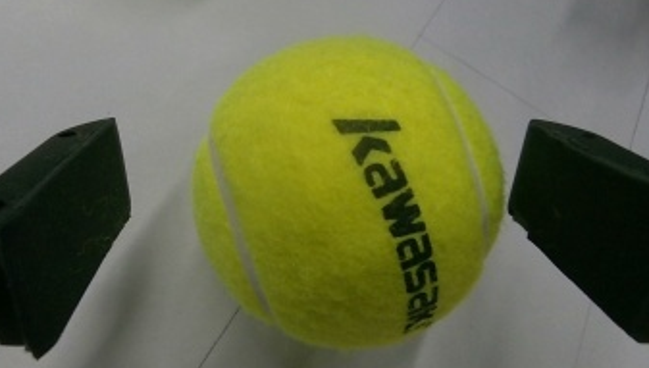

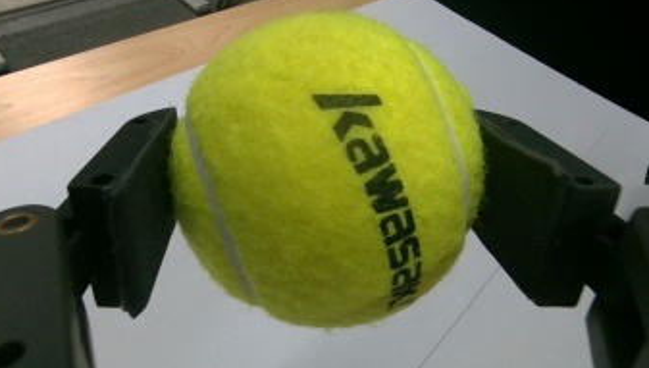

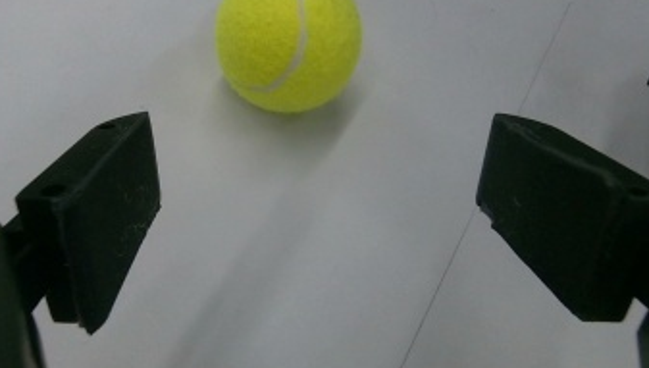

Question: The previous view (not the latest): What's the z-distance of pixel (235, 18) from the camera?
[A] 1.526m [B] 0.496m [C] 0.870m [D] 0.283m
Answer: [B]

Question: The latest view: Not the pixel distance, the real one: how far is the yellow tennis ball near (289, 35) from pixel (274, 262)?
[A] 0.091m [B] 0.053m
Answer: [A]

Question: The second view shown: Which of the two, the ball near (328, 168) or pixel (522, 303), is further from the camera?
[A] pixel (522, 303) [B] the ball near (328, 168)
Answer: [A]

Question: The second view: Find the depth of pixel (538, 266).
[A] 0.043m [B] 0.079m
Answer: [B]

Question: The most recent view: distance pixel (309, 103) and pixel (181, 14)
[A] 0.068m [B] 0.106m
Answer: [B]

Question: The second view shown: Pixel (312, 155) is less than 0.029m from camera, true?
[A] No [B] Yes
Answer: [A]

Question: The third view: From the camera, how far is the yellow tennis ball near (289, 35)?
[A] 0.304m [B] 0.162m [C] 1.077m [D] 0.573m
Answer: [B]

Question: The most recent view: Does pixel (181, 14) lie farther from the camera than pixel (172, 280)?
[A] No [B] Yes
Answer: [B]

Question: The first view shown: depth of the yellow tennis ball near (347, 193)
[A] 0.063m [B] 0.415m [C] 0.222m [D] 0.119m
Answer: [A]

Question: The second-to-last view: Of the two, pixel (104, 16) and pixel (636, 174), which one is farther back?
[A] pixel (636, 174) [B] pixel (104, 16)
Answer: [B]

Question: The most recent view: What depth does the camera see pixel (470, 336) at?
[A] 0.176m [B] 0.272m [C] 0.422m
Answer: [A]

